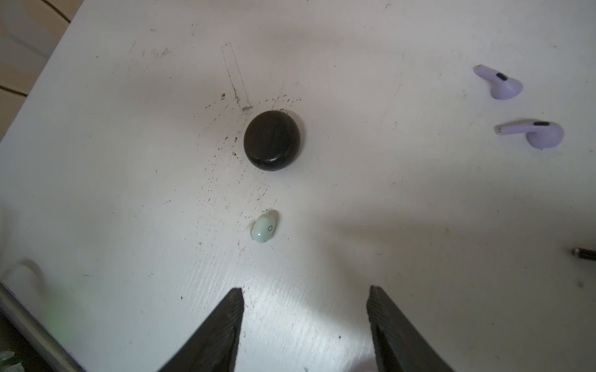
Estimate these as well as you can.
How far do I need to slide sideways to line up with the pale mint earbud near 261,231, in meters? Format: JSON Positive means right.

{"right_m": -0.03}

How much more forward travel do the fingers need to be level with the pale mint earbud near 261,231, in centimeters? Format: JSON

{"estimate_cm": 7}

